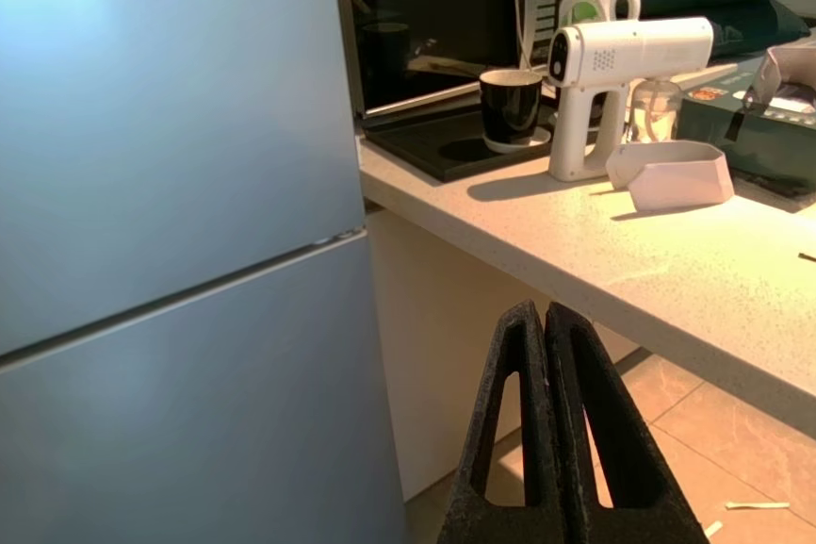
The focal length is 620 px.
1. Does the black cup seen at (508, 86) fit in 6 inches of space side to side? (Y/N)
Y
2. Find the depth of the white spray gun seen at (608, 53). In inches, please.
29.6 inches
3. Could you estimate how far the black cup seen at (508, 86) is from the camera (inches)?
33.8 inches
